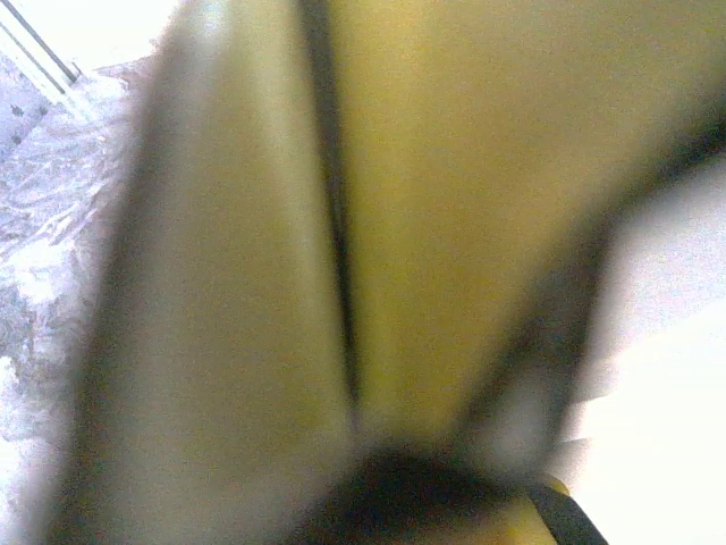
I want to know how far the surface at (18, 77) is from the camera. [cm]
50.6 centimetres
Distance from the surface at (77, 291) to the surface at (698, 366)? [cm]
35.7 centimetres
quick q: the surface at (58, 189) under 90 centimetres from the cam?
yes
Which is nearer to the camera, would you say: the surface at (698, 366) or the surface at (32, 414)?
the surface at (698, 366)
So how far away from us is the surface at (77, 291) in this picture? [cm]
30.5 centimetres
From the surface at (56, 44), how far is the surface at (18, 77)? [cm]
5.7 centimetres
